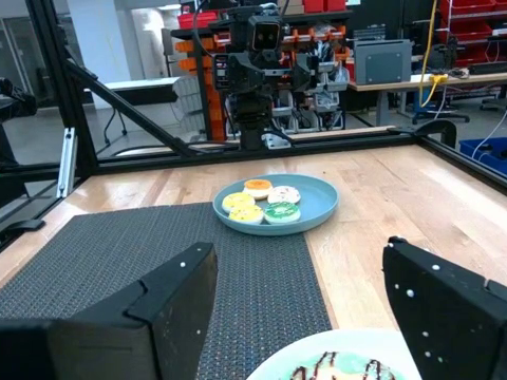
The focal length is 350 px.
Measured along the approach axis, the fingertips are short of the round white plate seen at column 376, row 343 by 99 mm.
Centering the claw on the round white plate seen at column 376, row 343 means moving it 68 mm right and 135 mm down.
